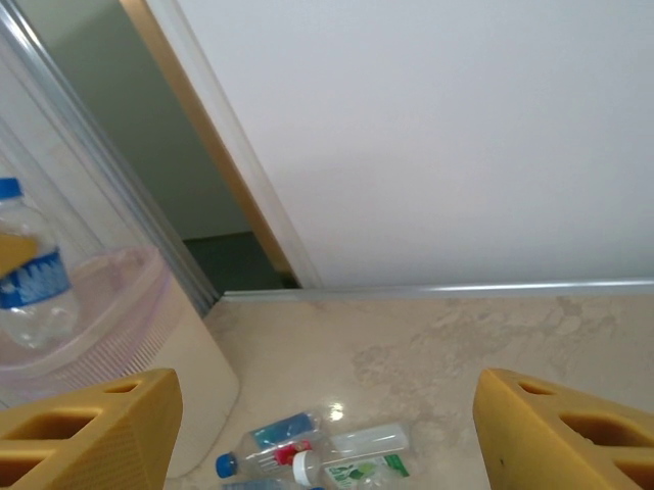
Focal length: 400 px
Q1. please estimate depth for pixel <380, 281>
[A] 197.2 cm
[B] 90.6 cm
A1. [B]

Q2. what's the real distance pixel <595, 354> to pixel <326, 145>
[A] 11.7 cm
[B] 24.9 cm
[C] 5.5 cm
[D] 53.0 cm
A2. [D]

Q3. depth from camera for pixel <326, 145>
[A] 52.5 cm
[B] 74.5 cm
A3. [B]

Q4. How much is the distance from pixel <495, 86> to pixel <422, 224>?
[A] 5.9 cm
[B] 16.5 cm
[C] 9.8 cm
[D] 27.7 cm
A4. [D]

